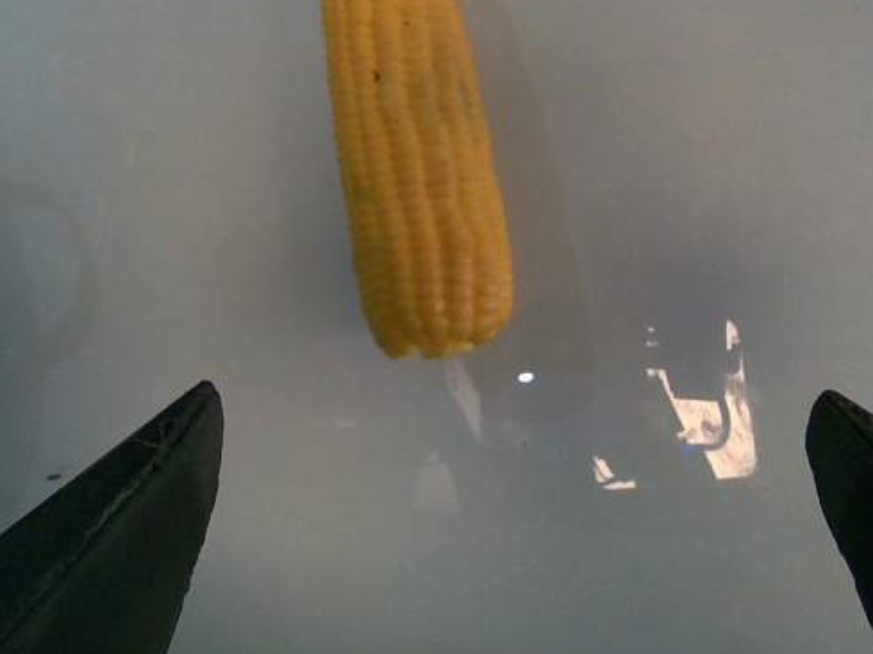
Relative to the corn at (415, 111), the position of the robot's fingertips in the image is lower.
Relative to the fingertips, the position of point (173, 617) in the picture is lower.
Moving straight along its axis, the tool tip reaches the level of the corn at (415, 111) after 12.2 cm.
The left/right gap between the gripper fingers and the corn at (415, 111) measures 2.0 cm left.
